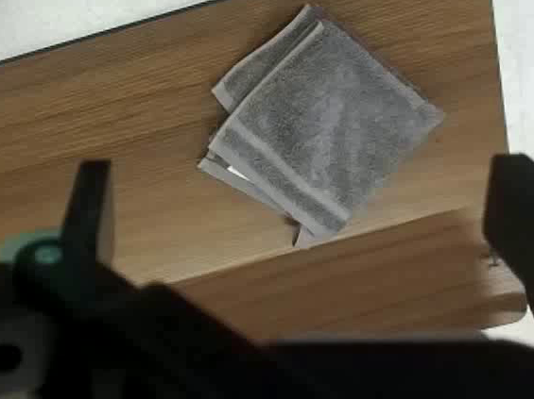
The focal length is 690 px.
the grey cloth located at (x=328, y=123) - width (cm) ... 19.2
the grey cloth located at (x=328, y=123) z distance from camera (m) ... 0.673
